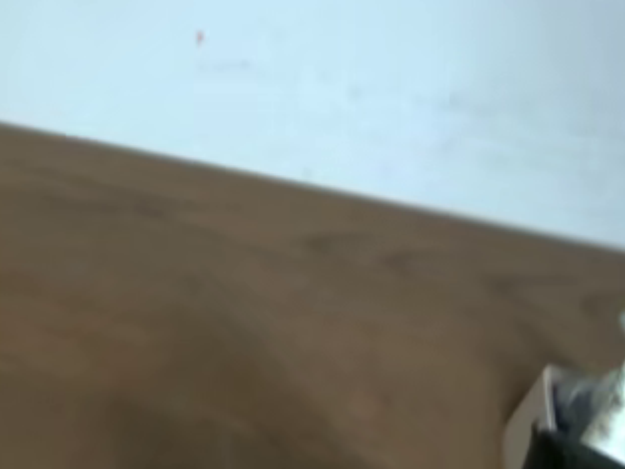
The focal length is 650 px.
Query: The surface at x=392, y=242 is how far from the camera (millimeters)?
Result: The surface at x=392, y=242 sits about 753 mm away.
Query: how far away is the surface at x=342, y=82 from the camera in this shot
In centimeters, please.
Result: 72 cm or so.
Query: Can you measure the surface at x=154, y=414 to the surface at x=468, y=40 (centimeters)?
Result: Close to 46 cm.
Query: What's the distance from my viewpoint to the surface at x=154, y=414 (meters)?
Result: I'd estimate 0.54 m.
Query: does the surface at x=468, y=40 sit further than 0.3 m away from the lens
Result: yes
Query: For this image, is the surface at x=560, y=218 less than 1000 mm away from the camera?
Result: yes
